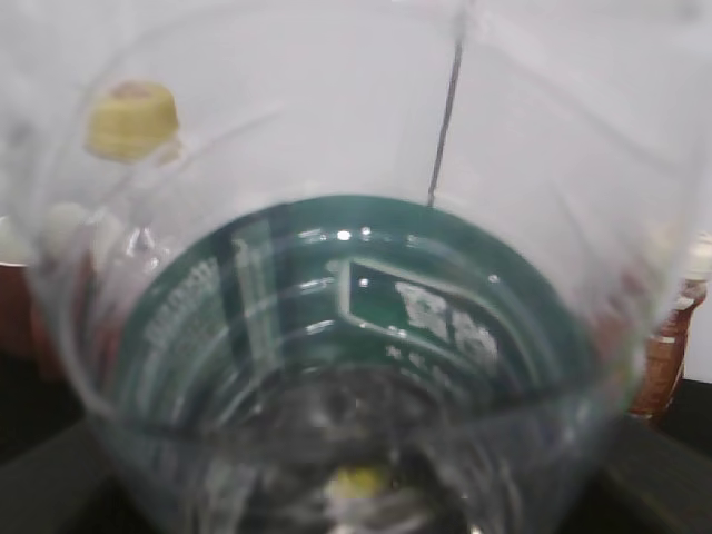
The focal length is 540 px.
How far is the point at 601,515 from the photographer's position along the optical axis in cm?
6.6

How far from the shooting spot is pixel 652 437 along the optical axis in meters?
0.074

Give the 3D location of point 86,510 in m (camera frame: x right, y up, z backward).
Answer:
(-0.029, -0.028, -0.059)

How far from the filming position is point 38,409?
1.080 feet

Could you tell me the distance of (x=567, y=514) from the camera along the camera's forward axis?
0.251 feet

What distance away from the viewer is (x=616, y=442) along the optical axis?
0.074 m

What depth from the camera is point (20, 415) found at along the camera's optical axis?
0.324 metres

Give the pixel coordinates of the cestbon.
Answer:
(356, 299)

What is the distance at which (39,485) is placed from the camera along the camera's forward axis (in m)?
0.063

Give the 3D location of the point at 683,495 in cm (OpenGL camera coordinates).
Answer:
(3.5, -2.7, -5.9)

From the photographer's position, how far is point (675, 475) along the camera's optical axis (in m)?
0.064
